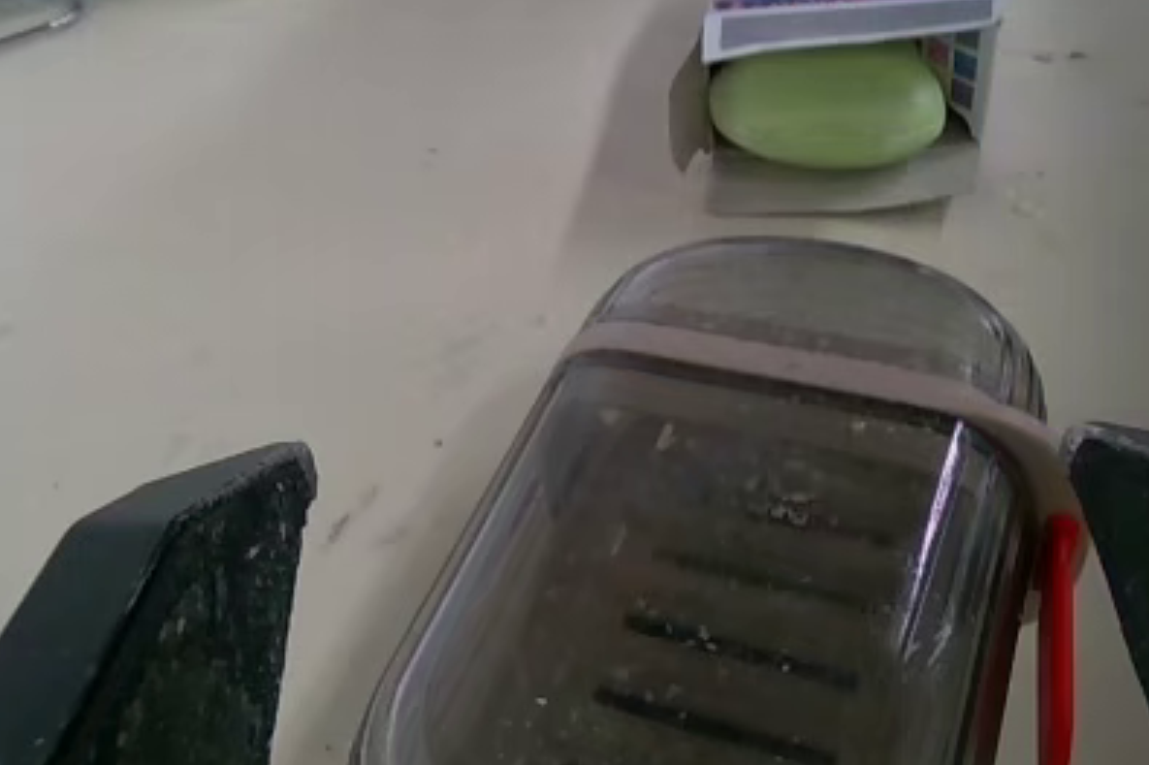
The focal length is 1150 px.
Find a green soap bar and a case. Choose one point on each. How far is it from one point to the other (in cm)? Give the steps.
Green soap bar: pixel (830, 109), depth ≈ 23.1 cm
Case: pixel (717, 635), depth ≈ 11.8 cm
Gap in the image plane ≈ 8.7 cm
Depth gap = 23.1 - 11.8 = 11.3 cm
Distance = sqrt(gap in the image plane^2 + depth gap^2) = sqrt(8.7^2 + 11.3^2) = 14.3 cm
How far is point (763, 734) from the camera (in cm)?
10.8
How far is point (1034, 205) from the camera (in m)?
0.228
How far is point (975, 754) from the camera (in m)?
0.111
